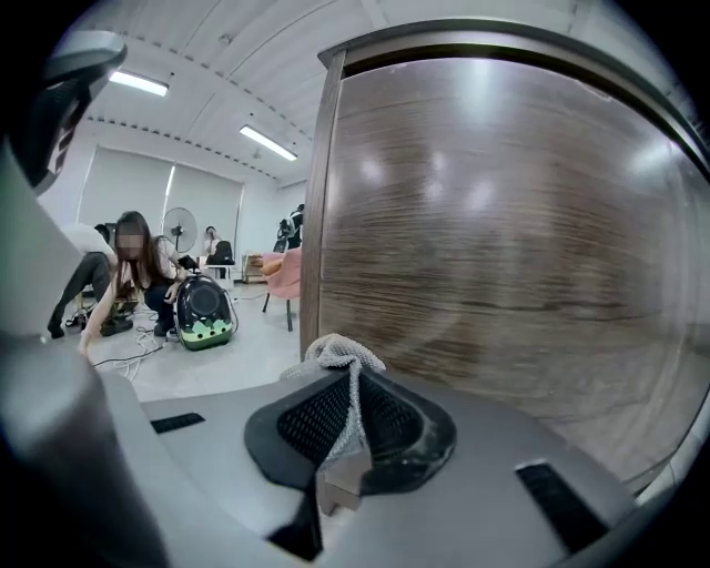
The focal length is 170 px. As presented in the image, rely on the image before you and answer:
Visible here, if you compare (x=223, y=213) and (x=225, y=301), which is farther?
(x=223, y=213)

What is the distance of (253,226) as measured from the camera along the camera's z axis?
12.158 feet

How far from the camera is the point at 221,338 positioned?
816mm

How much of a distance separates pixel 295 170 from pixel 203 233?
8.536ft

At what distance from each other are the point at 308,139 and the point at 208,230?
2779mm

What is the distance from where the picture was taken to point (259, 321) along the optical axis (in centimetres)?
132.2

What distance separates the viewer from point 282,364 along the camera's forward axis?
0.781m

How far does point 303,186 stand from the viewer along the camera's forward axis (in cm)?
376.8

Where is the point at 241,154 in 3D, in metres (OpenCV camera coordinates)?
(-2.486, -2.822, 2.624)

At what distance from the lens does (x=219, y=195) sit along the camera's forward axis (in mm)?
2905

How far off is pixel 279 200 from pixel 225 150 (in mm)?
1888

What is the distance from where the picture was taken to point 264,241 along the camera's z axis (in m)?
4.034

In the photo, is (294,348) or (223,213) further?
(223,213)

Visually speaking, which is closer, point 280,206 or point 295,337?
point 295,337

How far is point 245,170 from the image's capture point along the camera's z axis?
313.7cm

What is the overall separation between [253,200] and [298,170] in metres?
1.366

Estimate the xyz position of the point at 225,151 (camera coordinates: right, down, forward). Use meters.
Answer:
(-2.734, -2.805, 2.384)
